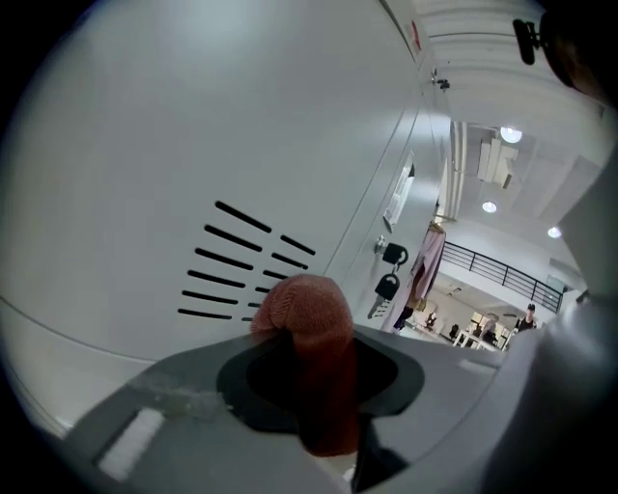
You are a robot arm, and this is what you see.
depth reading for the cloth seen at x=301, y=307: 8cm.
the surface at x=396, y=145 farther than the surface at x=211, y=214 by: 7cm.
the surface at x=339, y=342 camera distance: 7cm.
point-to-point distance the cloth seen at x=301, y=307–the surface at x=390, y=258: 11cm.
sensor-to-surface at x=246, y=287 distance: 7cm.
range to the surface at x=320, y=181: 8cm.
